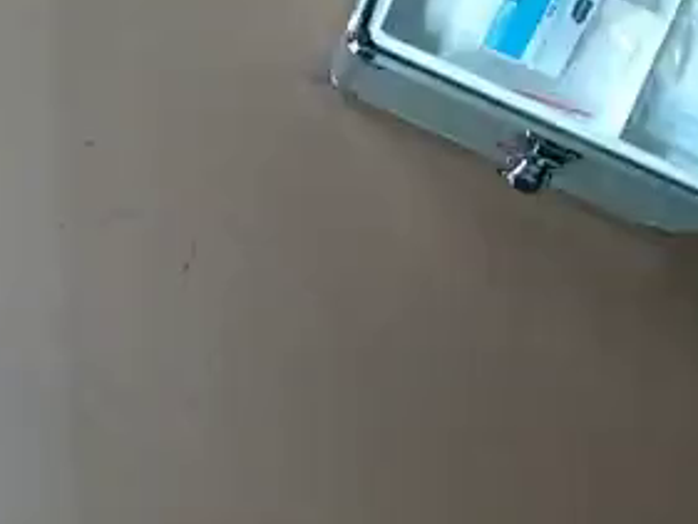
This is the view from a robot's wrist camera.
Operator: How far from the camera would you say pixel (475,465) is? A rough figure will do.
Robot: 0.65 m
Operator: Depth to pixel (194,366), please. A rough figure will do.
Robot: 0.63 m
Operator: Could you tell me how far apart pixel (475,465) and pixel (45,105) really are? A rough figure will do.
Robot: 0.37 m
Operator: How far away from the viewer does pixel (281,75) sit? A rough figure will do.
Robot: 0.64 m
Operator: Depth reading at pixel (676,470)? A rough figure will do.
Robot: 0.66 m
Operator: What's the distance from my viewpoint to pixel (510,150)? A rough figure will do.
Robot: 0.59 m
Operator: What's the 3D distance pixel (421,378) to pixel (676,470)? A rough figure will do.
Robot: 0.19 m
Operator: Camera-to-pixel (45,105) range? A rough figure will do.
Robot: 0.62 m
